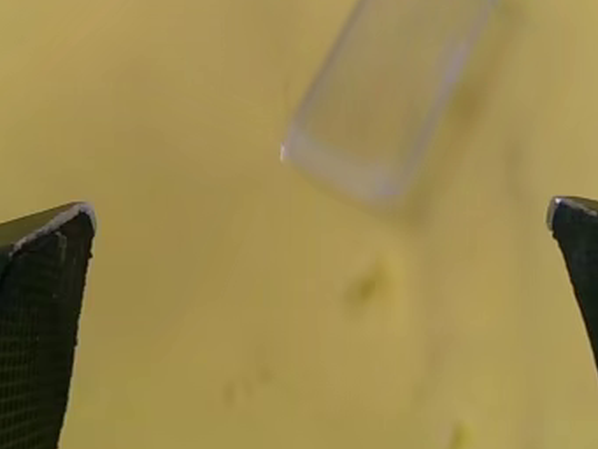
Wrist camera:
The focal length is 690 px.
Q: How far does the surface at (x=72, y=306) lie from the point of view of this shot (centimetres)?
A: roughly 9 centimetres
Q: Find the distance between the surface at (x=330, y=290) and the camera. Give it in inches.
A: roughly 8 inches
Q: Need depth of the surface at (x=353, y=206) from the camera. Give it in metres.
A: roughly 0.20 metres
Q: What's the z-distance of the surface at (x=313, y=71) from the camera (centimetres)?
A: roughly 21 centimetres
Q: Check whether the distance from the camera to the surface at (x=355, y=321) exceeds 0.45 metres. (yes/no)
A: no
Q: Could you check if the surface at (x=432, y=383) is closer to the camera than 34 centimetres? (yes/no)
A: yes
